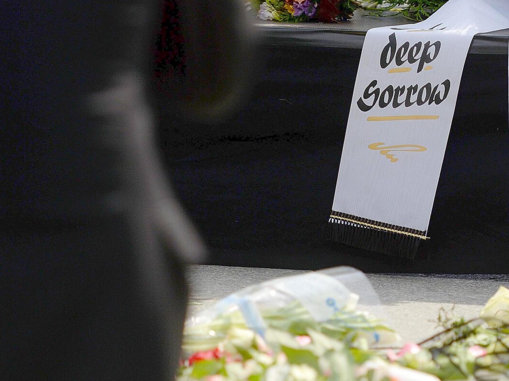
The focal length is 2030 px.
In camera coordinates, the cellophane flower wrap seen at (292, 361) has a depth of 2.9 m.
